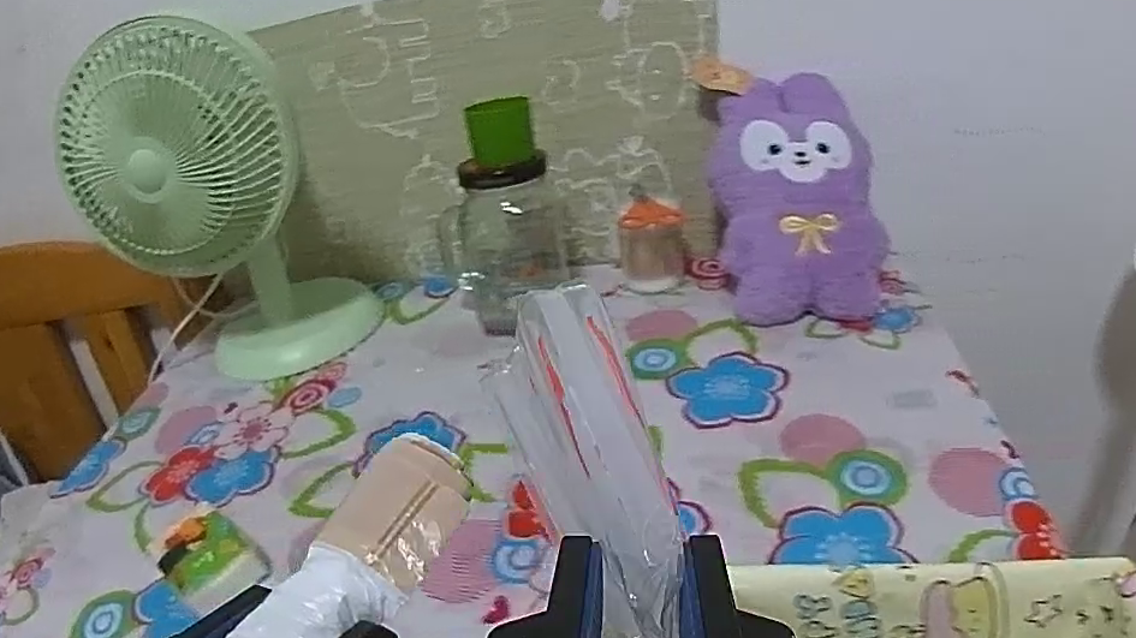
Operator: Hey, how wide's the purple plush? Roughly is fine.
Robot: Roughly 120 millimeters.
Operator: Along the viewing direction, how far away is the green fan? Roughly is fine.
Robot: Roughly 439 millimeters.
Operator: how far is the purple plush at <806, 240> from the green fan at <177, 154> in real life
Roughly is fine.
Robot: Roughly 475 millimeters.
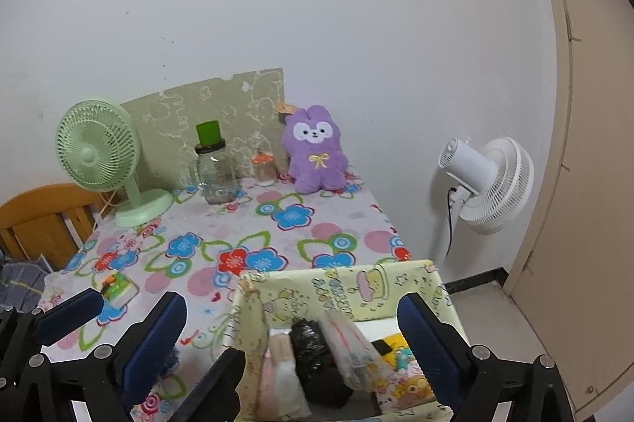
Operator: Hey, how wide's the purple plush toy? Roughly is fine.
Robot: Roughly 120 millimeters.
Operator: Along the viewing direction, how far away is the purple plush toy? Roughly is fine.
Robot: Roughly 592 millimeters.
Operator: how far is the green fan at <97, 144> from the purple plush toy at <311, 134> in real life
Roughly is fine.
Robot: Roughly 468 millimeters.
